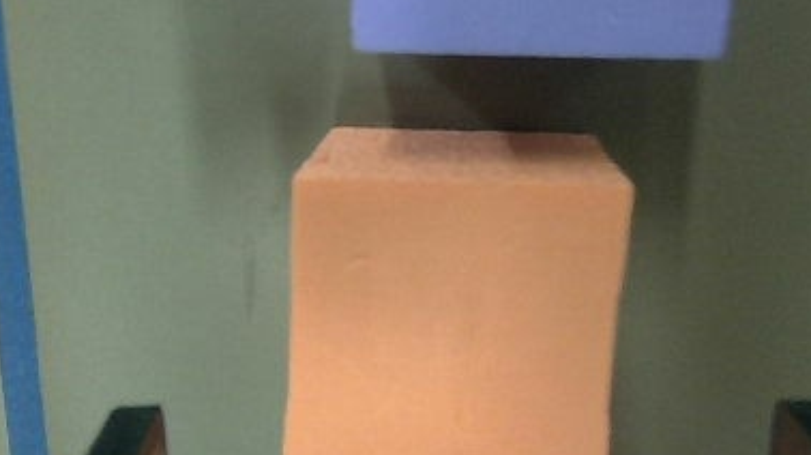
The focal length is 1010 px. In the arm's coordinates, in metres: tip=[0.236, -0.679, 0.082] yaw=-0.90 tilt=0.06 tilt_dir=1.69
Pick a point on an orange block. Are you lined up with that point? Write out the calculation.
Orange block: at (460, 256)
Going straight down, the gripper lands at: (467, 383)
Gap right in the image ≈ -0.001 m
Gap up in the image ≈ 0.023 m
Image right, in the arm's axes = (cos(yaw), sin(yaw)) = (cos(-0.90), sin(-0.90)) = (0.622, -0.783)
Image up, in the arm's axes = (-sin(yaw), cos(yaw)) = (0.783, 0.622)
Move = gap right * image right + gap up * image up = -0.001 * (0.622, -0.783) + 0.023 * (0.783, 0.622) = (0.017, 0.015) m
Target = tip + move = (0.236, -0.679) + (0.017, 0.015) = (0.253, -0.664) m
Distance to move = sqrt(0.017^2 + 0.015^2) = 0.023 m
Lined up (within 0.02 m)? 0.023 >= 0.02, so no
